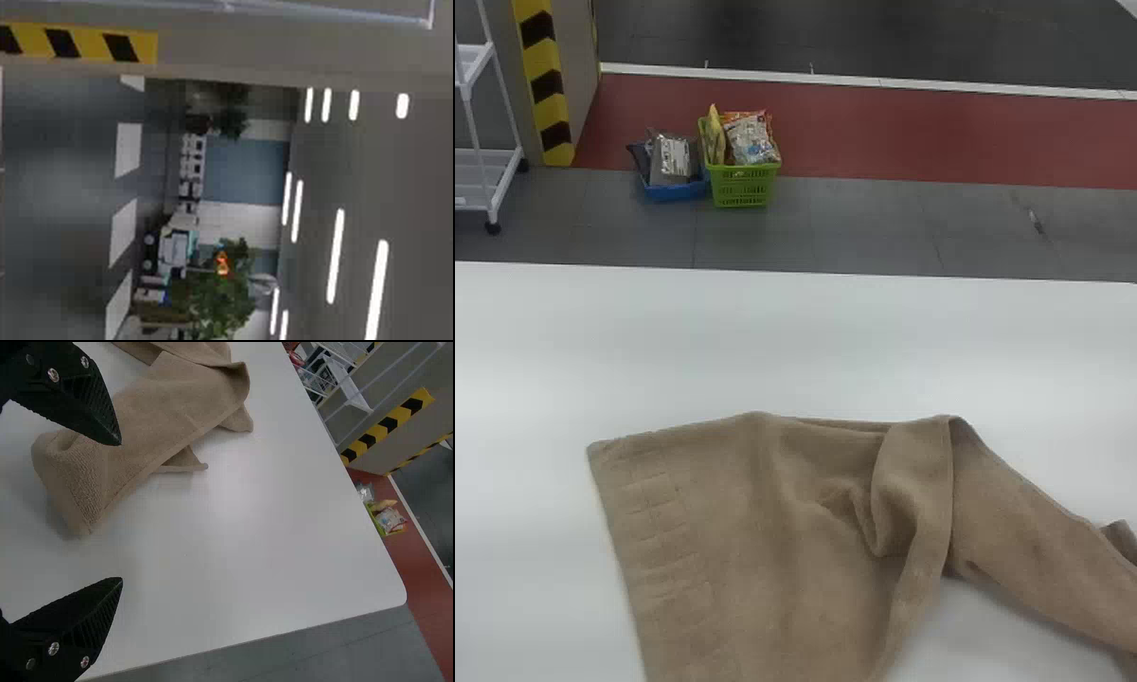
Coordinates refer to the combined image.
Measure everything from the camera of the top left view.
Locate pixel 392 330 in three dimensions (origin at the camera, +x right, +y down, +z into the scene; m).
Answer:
(1.436, 1.398, 5.909)

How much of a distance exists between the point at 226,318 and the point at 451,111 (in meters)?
5.119

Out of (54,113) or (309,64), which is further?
(54,113)

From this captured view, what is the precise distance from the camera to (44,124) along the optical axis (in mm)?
4002

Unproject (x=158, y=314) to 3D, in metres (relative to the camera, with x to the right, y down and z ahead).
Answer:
(-0.891, 1.907, 8.778)

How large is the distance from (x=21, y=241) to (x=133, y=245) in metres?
4.851

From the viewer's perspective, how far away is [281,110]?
1098.3 cm

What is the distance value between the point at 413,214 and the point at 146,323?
4.379 m

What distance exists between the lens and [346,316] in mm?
7684

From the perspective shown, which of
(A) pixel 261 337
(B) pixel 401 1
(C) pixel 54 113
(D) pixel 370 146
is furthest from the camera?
(A) pixel 261 337

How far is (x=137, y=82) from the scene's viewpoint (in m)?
7.856

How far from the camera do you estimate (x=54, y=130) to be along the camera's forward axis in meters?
4.250

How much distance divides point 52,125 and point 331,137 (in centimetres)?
621.7

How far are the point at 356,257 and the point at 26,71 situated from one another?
16.114 ft

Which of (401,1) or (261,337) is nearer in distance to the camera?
(401,1)

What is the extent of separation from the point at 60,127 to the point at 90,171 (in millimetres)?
1181

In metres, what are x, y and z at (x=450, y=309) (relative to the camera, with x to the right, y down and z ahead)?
(1.528, 0.966, 4.720)

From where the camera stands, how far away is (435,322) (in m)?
4.951

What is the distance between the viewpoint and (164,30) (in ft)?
7.175

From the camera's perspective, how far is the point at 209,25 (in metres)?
2.183

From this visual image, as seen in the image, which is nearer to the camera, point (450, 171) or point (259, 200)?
point (450, 171)

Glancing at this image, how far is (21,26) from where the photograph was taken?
7.157 ft

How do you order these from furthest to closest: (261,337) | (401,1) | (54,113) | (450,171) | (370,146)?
(261,337), (370,146), (450,171), (54,113), (401,1)
